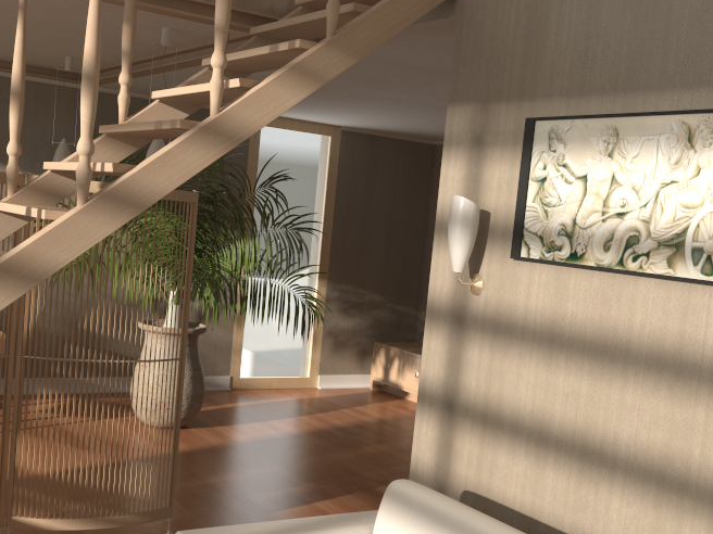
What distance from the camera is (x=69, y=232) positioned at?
3024 millimetres

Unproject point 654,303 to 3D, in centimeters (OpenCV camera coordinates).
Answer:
(89, 11, 284)

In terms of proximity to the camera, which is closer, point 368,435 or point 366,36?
point 366,36

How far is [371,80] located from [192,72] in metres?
1.19

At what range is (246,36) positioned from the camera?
5.04 m

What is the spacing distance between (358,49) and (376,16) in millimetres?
143

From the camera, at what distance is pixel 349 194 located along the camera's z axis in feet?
29.2

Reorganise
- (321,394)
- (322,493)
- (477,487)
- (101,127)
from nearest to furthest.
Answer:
(477,487) < (101,127) < (322,493) < (321,394)

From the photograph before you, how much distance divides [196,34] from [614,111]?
283 cm

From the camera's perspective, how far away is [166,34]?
5.10m

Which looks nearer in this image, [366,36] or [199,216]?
[366,36]

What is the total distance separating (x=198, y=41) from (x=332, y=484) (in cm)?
266

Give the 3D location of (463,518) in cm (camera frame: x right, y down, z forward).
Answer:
(32, 76, 288)

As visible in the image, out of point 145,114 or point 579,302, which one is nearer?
point 579,302

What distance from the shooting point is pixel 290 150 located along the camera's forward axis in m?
8.54

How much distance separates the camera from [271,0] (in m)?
4.49

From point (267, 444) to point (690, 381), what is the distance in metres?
4.24

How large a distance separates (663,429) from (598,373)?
0.98 ft

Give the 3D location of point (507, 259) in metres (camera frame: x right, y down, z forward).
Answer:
(0.53, -0.02, 3.41)

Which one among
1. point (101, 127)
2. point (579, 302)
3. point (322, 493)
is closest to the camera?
point (579, 302)

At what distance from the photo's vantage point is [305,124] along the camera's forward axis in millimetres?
8585

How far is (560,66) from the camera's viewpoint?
3.24 m

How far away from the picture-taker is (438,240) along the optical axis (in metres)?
3.75
